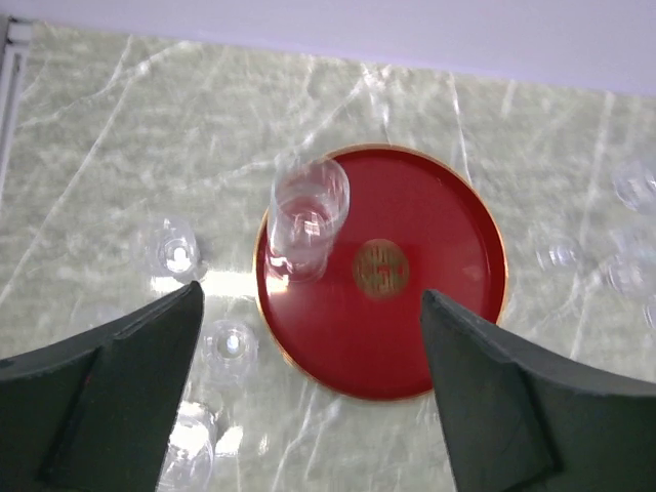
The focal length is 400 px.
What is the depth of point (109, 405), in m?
0.09
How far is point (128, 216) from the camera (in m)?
0.46
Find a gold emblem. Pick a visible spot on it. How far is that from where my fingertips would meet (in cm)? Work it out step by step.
Where the fingertips would meet: pixel (310, 296), depth ≈ 14.9 cm
Gold emblem: pixel (381, 269), depth ≈ 48.7 cm
Forward = object depth − fingertip depth = 48.7 − 14.9 = 33.8 cm
Right of the fingertips ≈ 7.3 cm
Down from the fingertips ≈ 0.7 cm
Straight-line distance = √(forward² + right² + down²) = √(33.8² + 7.3² + 0.7²) = 34.6 cm
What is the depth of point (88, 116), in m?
0.48
